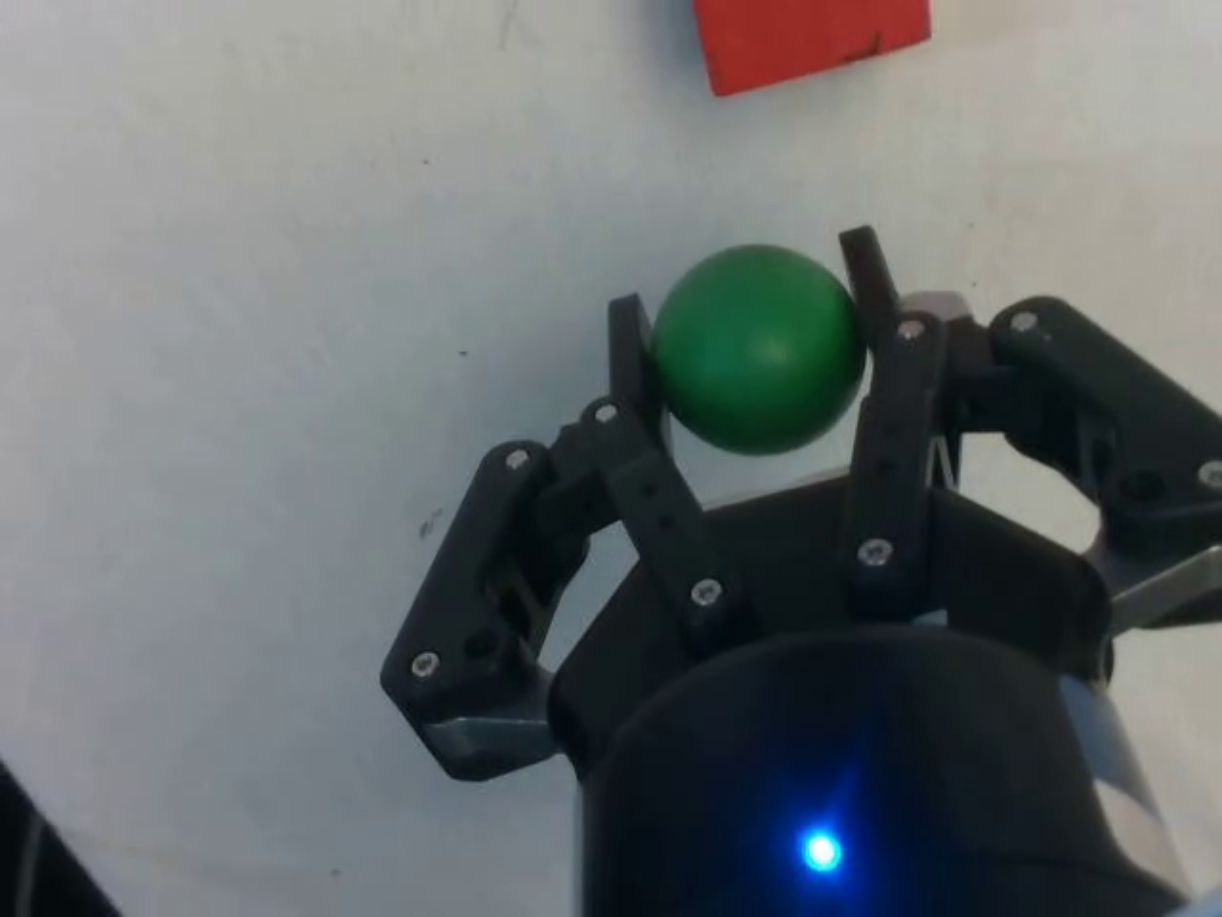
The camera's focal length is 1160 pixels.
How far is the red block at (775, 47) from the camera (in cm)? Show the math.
True size: about 4.5 cm
Edges: (703, 47), (909, 47)
Size in the image = 909 - 703 = 206 px
Distance from the camera = focal length * true size / size in the image = 1160 * 4.5 / 206 = 25.3 cm
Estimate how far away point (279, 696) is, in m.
0.466
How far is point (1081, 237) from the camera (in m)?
0.331
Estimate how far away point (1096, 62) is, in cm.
30.4
